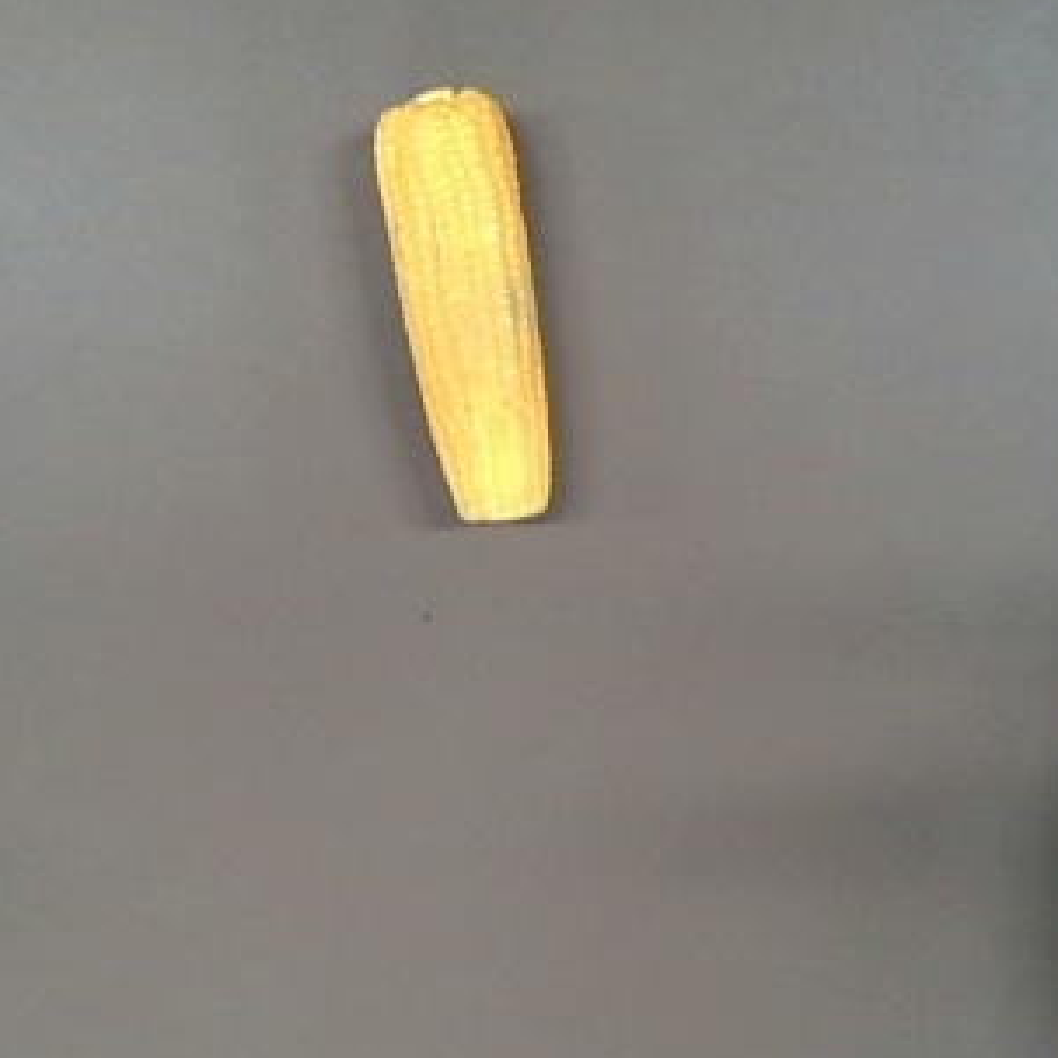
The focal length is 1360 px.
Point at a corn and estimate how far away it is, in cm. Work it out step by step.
Location: (448, 176)
Endpoints: (433, 90), (504, 518)
Span in the image = √((504 - 433)² + (518 - 90)²) = 434 px
Real span ≈ 15.1 cm
Distance from the camera = focal length × real span / span in the image = 1360 × 15.1 / 434 = 47.3 cm
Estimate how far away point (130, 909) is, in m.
0.59
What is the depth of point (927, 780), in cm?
56.6
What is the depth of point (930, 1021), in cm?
59.4
